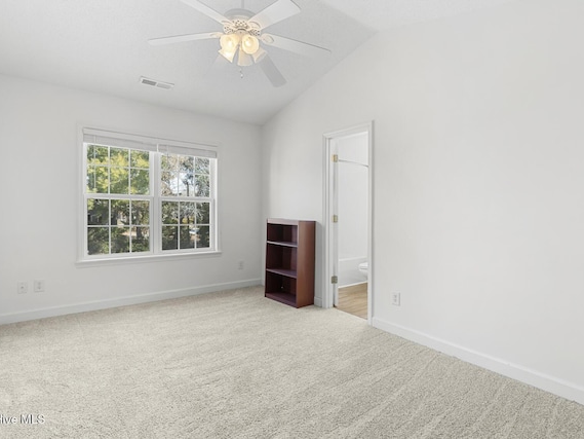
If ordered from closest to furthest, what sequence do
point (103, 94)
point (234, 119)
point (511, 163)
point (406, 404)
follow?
point (406, 404), point (511, 163), point (103, 94), point (234, 119)

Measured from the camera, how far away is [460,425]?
6.26 ft

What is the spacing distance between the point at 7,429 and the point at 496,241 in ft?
10.6

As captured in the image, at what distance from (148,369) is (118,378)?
207mm

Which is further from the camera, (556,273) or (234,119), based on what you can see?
(234,119)

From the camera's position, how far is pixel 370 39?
346cm

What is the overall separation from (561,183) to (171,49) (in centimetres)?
331

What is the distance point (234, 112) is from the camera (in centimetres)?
461

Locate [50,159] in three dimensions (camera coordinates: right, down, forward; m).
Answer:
(-2.53, -0.62, 3.54)

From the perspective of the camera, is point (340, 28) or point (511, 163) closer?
point (511, 163)

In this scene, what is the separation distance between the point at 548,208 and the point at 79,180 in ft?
14.0

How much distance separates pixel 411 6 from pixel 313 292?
3.05 m

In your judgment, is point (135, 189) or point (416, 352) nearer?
point (416, 352)

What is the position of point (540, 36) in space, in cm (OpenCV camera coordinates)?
(165, -122, 236)

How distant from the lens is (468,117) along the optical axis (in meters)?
2.73

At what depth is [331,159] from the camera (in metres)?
4.03

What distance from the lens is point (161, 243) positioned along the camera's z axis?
171 inches

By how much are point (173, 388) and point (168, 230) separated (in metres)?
2.54

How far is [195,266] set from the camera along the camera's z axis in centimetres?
457

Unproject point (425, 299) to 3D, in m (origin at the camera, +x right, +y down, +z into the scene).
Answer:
(1.16, 0.70, 3.05)

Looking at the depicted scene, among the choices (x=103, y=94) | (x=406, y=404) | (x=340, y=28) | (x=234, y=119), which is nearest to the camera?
(x=406, y=404)

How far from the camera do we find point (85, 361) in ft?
8.43

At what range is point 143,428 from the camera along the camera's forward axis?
70.9 inches
